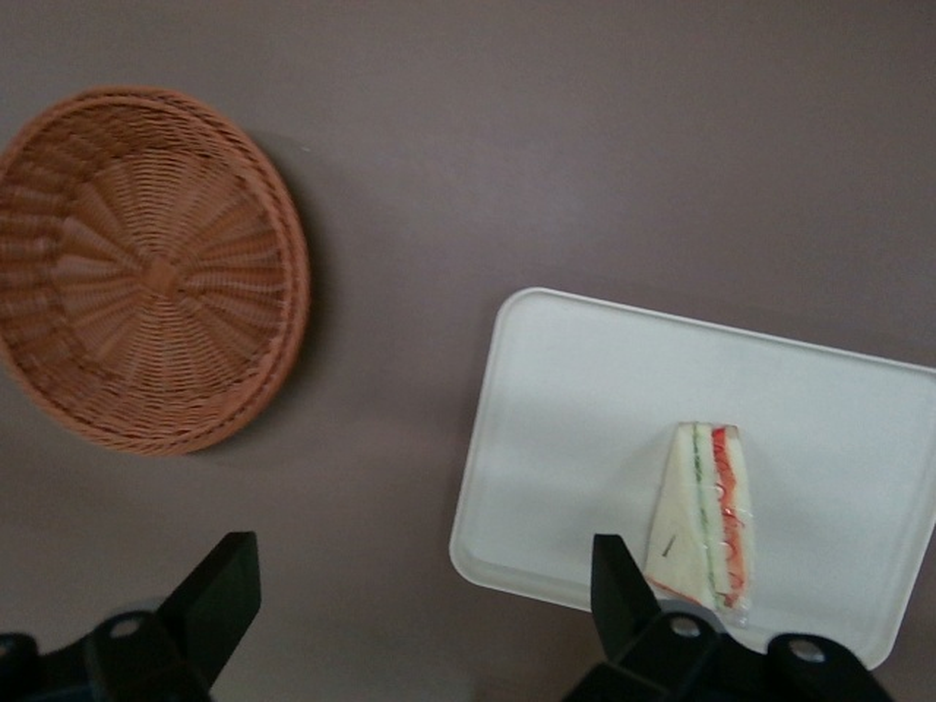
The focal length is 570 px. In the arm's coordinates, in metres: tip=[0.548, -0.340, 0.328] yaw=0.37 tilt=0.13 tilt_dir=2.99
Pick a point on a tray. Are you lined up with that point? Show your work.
Tray: pixel (593, 380)
Going straight down, the gripper lands at: (499, 382)
Error right in the image ≈ 0.078 m
Error up in the image ≈ 0.002 m
Image right, in the arm's axes = (cos(yaw), sin(yaw)) = (cos(0.37), sin(0.37)) = (0.932, 0.362)
Image up, in the arm's axes = (-sin(yaw), cos(yaw)) = (-0.362, 0.932)
Move = error right × image right + error up × image up = 0.078 × (0.932, 0.362) + 0.002 × (-0.362, 0.932) = (0.072, 0.030) m
Target = tip + move = (0.548, -0.340) + (0.072, 0.030) = (0.620, -0.310) m
Distance to move = √(0.072² + 0.030²) = 0.078 m
Lined up (within 0.02 m)? 0.078 ≥ 0.02, so no
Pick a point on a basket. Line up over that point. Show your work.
Basket: pixel (154, 259)
Going straight down, the gripper lands at: (499, 382)
Error right in the image ≈ -0.297 m
Error up in the image ≈ 0.108 m
Image right, in the arm's axes = (cos(yaw), sin(yaw)) = (cos(0.37), sin(0.37)) = (0.932, 0.362)
Image up, in the arm's axes = (-sin(yaw), cos(yaw)) = (-0.362, 0.932)
Move = error right × image right + error up × image up = -0.297 × (0.932, 0.362) + 0.108 × (-0.362, 0.932) = (-0.316, -0.007) m
Target = tip + move = (0.548, -0.340) + (-0.316, -0.007) = (0.232, -0.347) m
Distance to move = √((-0.316)² + (-0.007)²) = 0.316 m
Already lined up (within 0.02 m)? 0.316 ≥ 0.02, so no
